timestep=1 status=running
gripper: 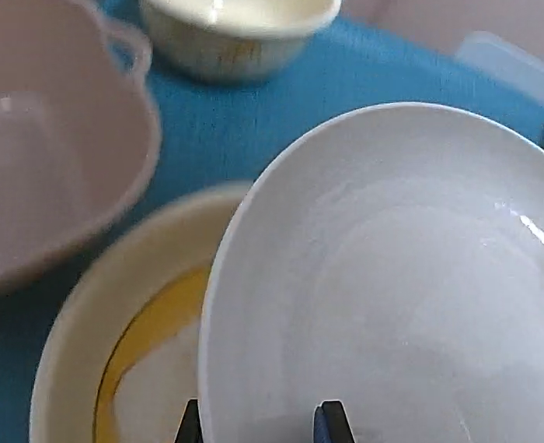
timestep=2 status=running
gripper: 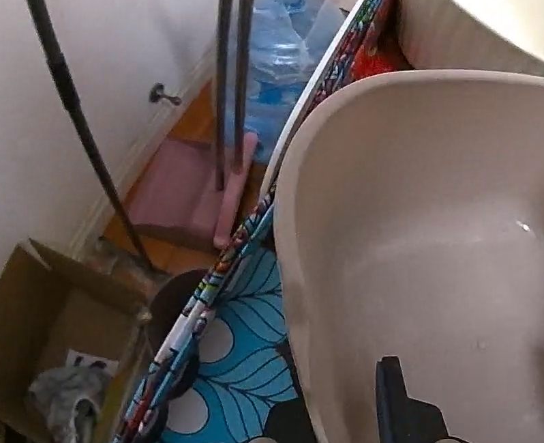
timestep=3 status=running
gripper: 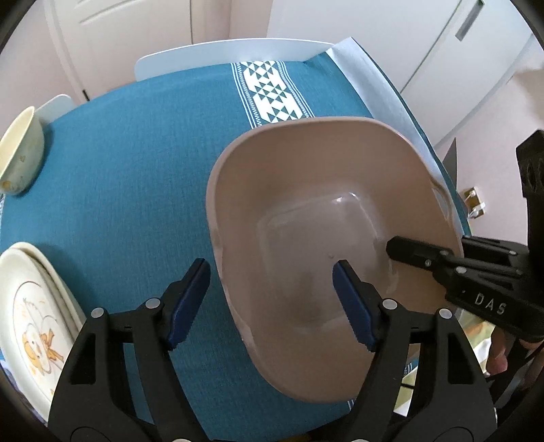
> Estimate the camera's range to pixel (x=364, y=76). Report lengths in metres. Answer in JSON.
{"value_m": 0.20}
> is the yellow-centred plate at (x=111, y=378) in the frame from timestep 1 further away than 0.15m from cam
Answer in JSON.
{"value": true}
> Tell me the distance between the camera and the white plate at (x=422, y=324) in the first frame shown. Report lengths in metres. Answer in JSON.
{"value_m": 0.17}
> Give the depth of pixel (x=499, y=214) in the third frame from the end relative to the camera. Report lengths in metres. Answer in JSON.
{"value_m": 0.19}
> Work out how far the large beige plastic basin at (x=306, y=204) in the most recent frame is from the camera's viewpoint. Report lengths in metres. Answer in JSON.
{"value_m": 0.17}
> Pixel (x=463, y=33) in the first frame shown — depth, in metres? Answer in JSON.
{"value_m": 0.80}
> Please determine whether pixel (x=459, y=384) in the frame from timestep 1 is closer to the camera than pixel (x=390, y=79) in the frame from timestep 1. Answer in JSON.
{"value": true}
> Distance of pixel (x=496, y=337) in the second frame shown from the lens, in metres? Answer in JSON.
{"value_m": 0.14}
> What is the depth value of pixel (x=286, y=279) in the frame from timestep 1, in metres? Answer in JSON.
{"value_m": 0.15}
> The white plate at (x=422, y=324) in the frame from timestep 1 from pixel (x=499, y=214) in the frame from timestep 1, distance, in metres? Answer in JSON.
{"value_m": 0.06}
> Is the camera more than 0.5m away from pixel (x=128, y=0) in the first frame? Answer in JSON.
{"value": false}
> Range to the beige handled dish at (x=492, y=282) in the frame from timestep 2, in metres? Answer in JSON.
{"value_m": 0.15}
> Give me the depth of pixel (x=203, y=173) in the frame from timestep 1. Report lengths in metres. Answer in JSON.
{"value_m": 0.29}
